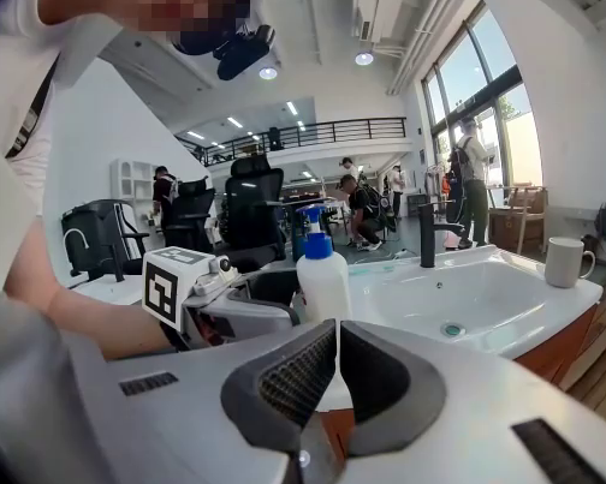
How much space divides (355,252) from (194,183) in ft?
6.925

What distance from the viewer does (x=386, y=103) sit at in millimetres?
4986

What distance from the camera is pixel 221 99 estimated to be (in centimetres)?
560.3

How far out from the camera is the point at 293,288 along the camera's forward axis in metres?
0.252

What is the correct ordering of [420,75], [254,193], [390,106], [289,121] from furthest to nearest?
[289,121] > [390,106] > [420,75] > [254,193]

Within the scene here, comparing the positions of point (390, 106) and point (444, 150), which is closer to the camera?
point (444, 150)

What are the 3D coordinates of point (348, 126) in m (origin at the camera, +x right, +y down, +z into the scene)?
(1.454, -4.070, 5.495)

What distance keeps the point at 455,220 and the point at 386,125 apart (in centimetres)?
551.1

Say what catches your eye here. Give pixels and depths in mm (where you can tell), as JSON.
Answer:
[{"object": "bottle", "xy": [322, 282]}, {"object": "basin", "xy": [477, 304], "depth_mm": 330}, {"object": "black tap", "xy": [428, 232], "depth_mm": 419}]

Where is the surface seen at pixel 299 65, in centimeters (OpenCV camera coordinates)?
(-42.3, -630.4, 490.9)

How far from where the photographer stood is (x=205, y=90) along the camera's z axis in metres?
5.523

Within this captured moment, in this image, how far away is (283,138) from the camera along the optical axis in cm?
622.5

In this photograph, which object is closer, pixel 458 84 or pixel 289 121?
pixel 458 84

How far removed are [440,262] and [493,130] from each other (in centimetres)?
404.3

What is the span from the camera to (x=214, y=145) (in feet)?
22.163

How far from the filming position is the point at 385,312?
1.291ft

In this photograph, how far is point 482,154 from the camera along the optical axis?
1222 mm

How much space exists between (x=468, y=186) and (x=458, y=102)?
3395mm
